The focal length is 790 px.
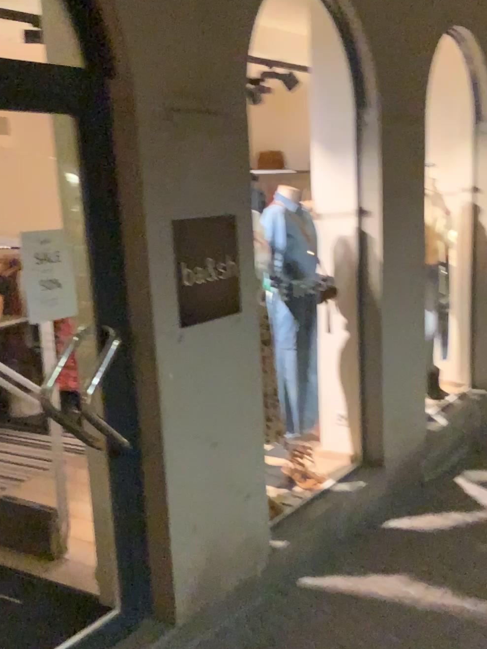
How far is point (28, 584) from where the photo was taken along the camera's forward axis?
343 cm

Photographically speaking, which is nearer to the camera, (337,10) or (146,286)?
(146,286)

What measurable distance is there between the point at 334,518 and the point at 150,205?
82.7 inches

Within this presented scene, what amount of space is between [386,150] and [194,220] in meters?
1.76

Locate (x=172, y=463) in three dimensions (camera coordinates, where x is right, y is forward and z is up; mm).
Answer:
(-270, 2978, -528)

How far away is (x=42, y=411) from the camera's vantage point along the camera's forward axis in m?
3.58

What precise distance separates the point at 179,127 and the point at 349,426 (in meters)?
2.39

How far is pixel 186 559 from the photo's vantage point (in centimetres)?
309

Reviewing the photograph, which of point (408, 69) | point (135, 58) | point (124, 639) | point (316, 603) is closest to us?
point (135, 58)

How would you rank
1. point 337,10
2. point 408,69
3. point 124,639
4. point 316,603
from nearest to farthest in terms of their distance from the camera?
point 124,639 → point 316,603 → point 337,10 → point 408,69

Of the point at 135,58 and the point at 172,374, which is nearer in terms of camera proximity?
the point at 135,58

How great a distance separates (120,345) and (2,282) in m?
1.13

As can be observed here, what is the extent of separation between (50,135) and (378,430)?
2690 millimetres

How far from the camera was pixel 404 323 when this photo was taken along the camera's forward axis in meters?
4.61

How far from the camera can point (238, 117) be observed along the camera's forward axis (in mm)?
3153

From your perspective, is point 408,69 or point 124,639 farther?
point 408,69

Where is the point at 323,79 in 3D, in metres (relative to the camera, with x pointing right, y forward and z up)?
(0.44, 4.37, 1.35)

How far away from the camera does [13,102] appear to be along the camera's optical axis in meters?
2.44

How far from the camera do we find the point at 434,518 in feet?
14.6

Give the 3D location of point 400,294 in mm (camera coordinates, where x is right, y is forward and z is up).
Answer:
(918, 4575, 179)

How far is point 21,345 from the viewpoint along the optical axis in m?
3.84

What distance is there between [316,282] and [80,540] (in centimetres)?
178

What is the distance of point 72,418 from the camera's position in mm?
3244
